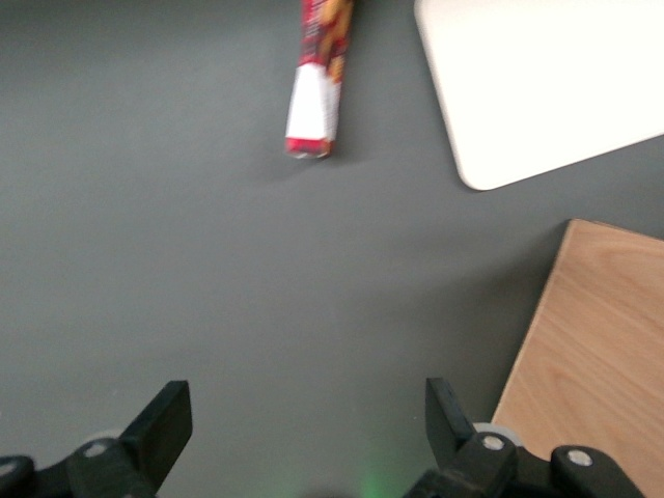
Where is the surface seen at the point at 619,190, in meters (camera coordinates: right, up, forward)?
(0.379, 0.085, 0.532)

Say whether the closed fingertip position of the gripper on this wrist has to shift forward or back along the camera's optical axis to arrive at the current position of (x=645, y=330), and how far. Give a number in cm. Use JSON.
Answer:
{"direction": "forward", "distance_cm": 21.6}

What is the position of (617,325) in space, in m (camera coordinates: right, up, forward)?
(0.292, -0.073, 0.413)

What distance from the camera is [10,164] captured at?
564 millimetres

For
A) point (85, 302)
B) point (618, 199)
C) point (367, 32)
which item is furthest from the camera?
point (85, 302)

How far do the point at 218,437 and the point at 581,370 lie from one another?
0.546 meters

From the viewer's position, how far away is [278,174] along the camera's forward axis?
55.0cm

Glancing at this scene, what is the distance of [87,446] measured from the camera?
0.104 m

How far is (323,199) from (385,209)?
87 millimetres

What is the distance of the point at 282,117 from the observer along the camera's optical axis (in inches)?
20.89

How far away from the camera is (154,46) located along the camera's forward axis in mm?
516

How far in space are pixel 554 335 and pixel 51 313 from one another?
731 mm

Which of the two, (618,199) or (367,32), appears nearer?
(367,32)

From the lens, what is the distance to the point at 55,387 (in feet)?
2.150

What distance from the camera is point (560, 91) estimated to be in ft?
1.656

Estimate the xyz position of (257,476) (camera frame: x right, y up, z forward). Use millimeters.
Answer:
(-132, -379, 682)

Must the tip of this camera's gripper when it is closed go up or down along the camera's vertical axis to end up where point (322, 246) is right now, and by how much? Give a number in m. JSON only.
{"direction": "up", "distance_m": 0.064}

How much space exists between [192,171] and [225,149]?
5.7 centimetres

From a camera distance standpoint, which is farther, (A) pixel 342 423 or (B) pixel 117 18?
(A) pixel 342 423

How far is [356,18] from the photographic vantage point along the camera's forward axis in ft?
1.629

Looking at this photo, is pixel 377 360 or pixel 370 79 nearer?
pixel 370 79

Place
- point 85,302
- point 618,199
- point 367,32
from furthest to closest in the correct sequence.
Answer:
point 85,302 > point 618,199 > point 367,32

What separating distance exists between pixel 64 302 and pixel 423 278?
54.5cm

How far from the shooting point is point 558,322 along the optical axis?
0.511m

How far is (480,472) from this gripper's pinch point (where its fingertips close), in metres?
0.085

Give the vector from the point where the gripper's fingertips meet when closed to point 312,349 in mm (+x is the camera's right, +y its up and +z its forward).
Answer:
(-22, -92, 450)

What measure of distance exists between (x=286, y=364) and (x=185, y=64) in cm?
44.6
